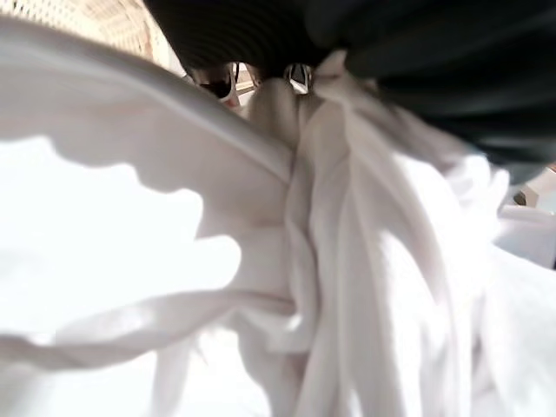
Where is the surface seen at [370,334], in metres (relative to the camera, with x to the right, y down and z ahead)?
(0.021, 0.027, 0.067)

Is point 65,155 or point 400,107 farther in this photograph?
point 65,155

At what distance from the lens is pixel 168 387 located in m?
0.077

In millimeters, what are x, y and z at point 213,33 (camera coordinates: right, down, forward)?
(-19, -51, 73)

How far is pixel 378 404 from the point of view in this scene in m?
0.065

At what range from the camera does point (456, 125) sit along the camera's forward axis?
62 millimetres

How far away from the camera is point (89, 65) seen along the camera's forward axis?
0.085 metres

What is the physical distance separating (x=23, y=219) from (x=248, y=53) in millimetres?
87

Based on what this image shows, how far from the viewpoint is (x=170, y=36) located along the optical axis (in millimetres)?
74

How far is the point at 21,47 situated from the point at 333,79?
0.094 metres

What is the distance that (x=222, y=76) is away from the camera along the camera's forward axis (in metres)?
0.087

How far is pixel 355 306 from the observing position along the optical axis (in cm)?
6.9

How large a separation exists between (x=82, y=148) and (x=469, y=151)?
11.4cm

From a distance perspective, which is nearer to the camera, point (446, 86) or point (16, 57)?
point (446, 86)

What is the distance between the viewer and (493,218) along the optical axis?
0.070 m

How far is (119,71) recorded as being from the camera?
8.6cm

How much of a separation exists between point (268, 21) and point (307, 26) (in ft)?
0.048

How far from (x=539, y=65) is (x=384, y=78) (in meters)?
0.027

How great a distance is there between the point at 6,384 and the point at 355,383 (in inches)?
3.94

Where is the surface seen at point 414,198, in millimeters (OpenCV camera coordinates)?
(31, -6, 64)

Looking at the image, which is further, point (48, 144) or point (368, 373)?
point (48, 144)
